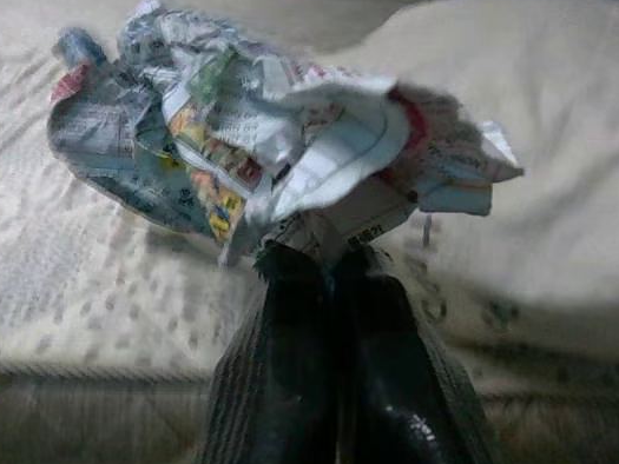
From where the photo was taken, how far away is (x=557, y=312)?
0.227 m

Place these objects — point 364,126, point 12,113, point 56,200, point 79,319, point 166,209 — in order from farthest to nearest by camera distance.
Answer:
point 12,113 → point 56,200 → point 79,319 → point 166,209 → point 364,126

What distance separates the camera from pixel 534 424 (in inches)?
11.11

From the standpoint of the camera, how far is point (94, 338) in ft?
0.878

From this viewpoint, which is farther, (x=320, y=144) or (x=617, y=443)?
(x=617, y=443)

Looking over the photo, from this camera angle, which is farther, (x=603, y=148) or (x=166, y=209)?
(x=603, y=148)

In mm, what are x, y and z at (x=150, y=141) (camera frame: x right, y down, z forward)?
(-37, -21, 108)

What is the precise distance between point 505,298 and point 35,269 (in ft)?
0.927

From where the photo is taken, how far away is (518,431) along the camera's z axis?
283 mm

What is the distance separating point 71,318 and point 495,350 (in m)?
0.252

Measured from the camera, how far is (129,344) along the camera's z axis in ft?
0.877

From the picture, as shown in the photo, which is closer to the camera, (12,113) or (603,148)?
(603,148)

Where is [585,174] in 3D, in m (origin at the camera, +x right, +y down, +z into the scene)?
(0.128, -0.026, 0.228)

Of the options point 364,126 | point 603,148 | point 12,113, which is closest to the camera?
point 364,126

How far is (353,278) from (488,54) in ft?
0.873

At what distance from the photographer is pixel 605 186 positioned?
0.730 ft

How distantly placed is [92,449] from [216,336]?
9.0cm

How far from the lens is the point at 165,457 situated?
263mm

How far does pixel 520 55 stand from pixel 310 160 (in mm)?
268

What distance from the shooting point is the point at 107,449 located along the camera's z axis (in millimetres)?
258

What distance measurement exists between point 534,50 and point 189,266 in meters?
0.256

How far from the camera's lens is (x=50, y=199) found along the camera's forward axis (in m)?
0.372

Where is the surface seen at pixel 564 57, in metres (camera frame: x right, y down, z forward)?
(0.148, -0.102, 0.285)
